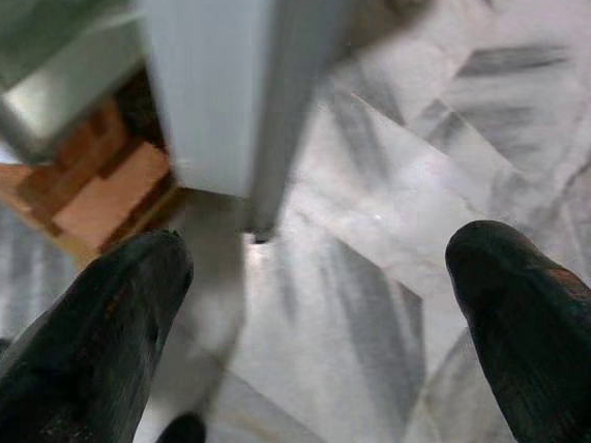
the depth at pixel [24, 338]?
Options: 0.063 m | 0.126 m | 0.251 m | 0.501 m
0.063 m
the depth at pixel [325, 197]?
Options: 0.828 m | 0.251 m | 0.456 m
0.828 m
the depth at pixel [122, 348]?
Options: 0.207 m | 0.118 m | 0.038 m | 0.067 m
0.067 m
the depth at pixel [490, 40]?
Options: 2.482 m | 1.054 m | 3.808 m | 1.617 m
1.054 m
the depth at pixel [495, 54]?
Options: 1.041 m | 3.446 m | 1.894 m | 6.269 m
1.041 m
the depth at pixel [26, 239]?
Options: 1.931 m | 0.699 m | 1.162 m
0.699 m
